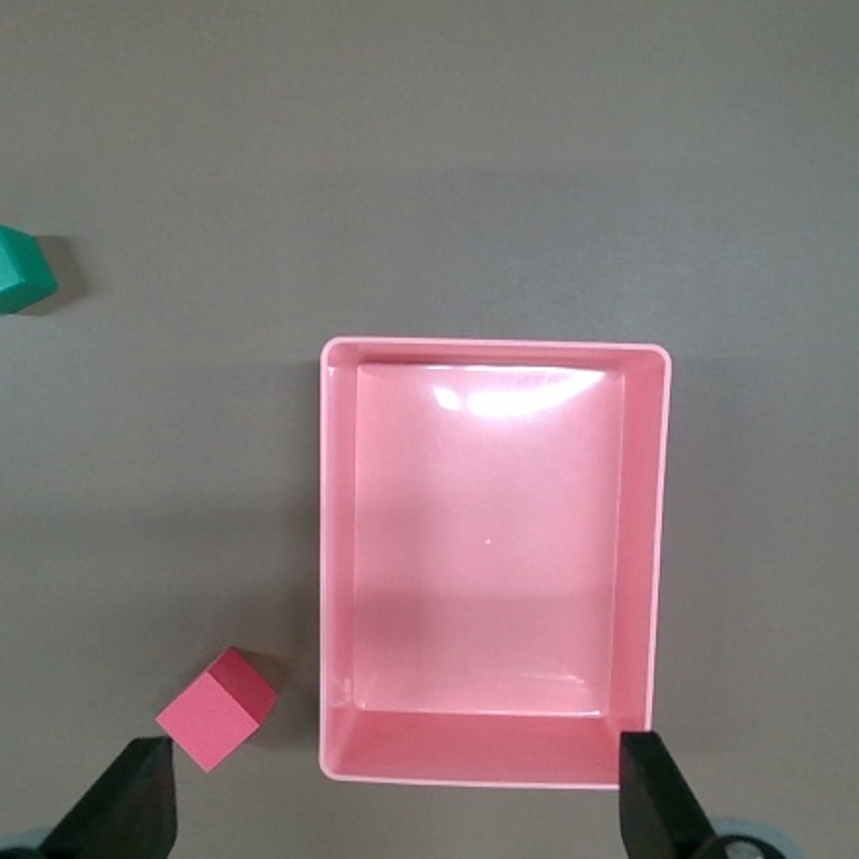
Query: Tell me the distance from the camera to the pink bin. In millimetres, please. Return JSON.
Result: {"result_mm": 623}
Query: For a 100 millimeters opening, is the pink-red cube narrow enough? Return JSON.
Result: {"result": true}
